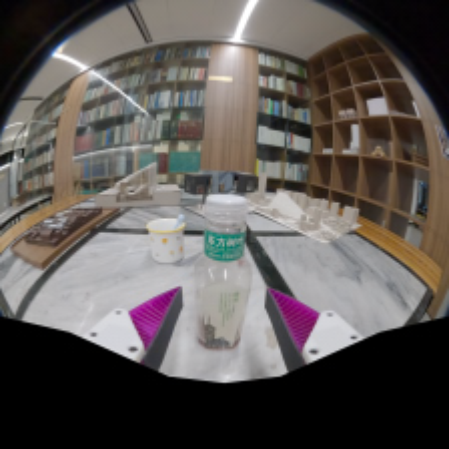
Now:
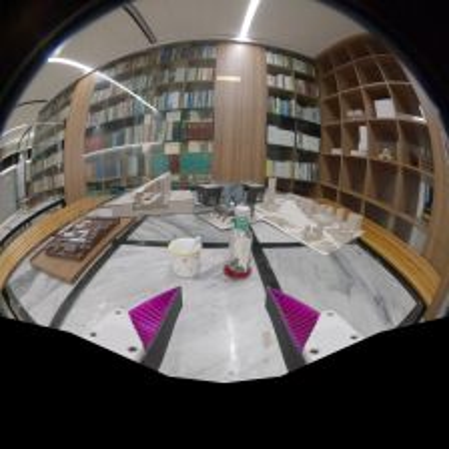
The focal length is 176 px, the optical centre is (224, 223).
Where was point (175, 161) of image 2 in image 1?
[163, 160]
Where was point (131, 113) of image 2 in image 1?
[121, 111]
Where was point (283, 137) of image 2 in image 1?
[273, 137]
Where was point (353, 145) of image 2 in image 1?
[345, 144]
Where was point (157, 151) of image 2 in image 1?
[146, 149]
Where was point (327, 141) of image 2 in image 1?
[318, 141]
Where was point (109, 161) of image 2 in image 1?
[98, 159]
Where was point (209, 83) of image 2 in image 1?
[201, 82]
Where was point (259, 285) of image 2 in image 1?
[255, 272]
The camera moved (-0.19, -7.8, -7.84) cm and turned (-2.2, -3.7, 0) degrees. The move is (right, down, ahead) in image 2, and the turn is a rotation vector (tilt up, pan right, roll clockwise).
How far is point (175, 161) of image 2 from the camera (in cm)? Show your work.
In image 1: (163, 160)
Lens distortion: too large to triangulate
Depth by eye: about 232.8 cm
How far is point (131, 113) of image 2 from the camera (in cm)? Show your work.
In image 1: (121, 111)
Lens distortion: too large to triangulate
Depth by eye: about 198.7 cm
